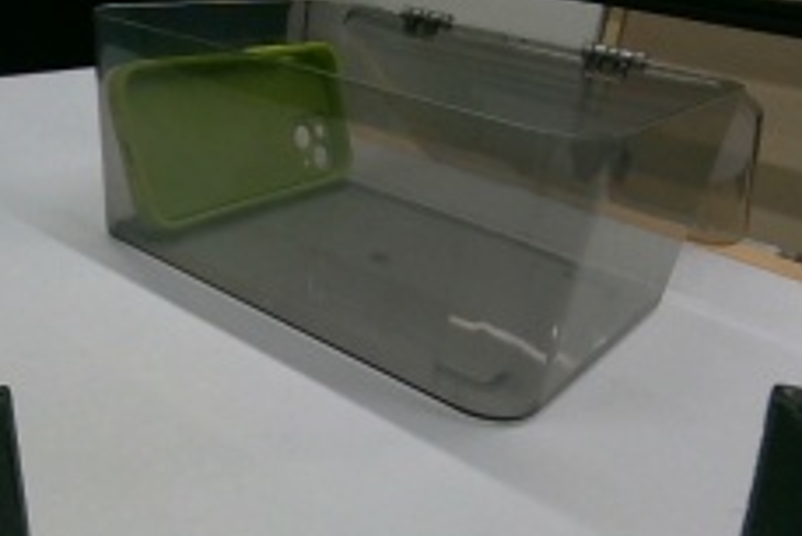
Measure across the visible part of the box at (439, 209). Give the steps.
Physical size ≈ 24.8 cm
Endpoints: (101, 139), (674, 259)
Size in pixels = √((674 − 101)² + (259 − 139)²) = 585 px
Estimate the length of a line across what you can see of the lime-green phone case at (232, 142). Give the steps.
Physical size ≈ 5.6 cm
Endpoints: (217, 54), (244, 209)
Size in pixels = √((244 − 217)² + (209 − 54)²) = 157 px
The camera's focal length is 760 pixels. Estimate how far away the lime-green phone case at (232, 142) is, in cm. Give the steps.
Distance = focal length × physical size ÷ size in pixels = 760 × 5.6 ÷ 157 = 27.1 cm
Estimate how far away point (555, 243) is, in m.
0.22
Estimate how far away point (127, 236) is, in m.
0.35
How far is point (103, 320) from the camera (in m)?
0.29
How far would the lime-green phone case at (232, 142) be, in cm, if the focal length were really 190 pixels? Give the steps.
Distance = focal length × physical size ÷ size in pixels = 190 × 5.6 ÷ 157 = 6.8 cm
